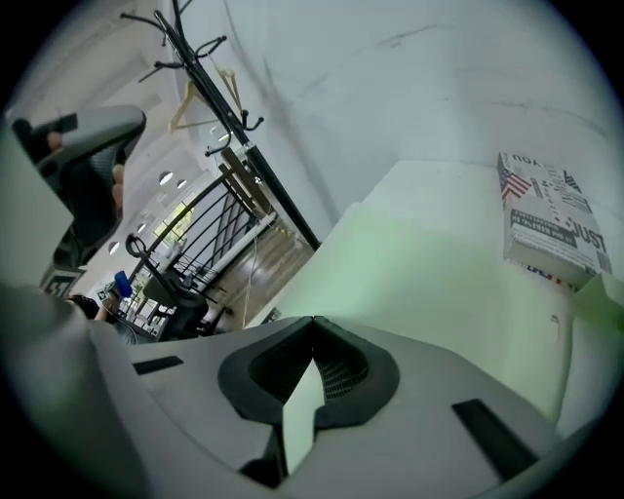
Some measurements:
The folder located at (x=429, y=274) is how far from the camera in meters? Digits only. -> 0.15
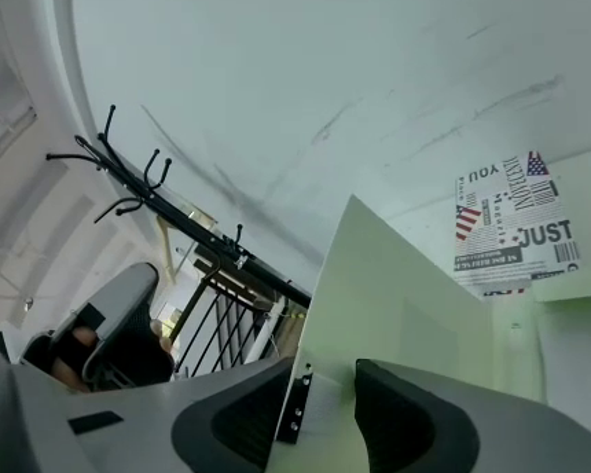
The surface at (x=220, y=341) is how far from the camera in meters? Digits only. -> 2.38
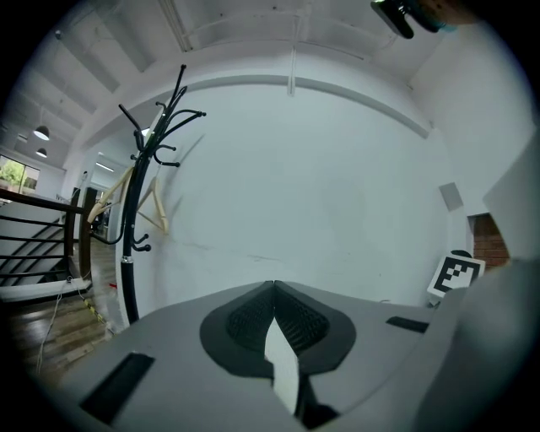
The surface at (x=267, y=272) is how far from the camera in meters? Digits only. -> 0.49
